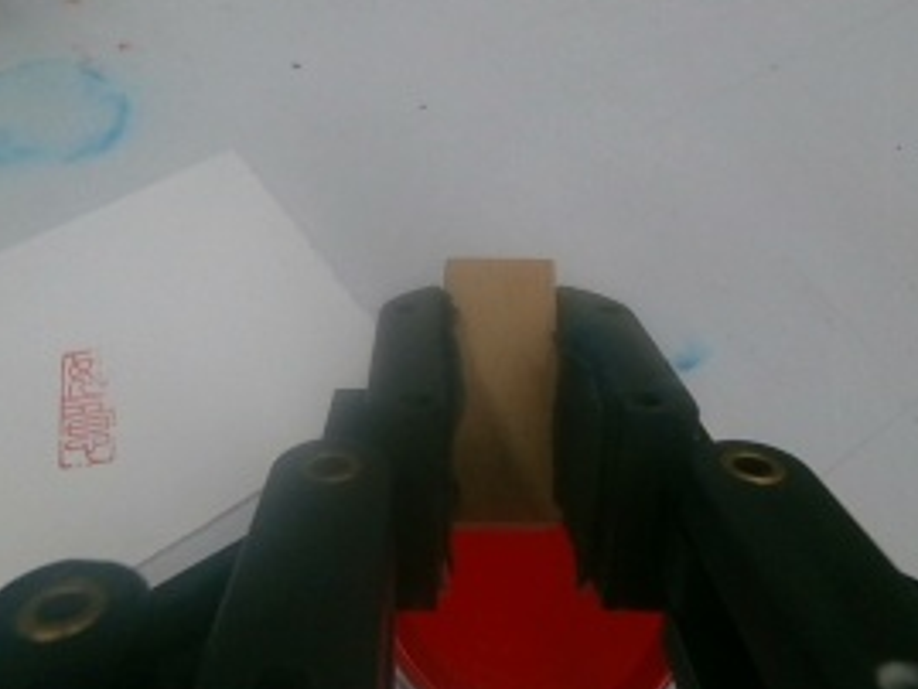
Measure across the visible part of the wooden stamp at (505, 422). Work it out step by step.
True size ≈ 3.6 cm
Endpoints: (499, 262), (509, 528)
Apparent size = √((509 - 499)² + (528 - 262)²) = 266 px
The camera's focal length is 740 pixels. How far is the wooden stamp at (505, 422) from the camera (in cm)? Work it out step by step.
Depth = focal length · true size / apparent size = 740 · 3.6 / 266 = 10.0 cm
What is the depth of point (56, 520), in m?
0.172
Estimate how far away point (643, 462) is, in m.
0.077
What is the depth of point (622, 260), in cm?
22.7
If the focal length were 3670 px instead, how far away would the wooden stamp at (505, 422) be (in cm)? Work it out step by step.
Depth = focal length · true size / apparent size = 3670 · 3.6 / 266 = 49.7 cm
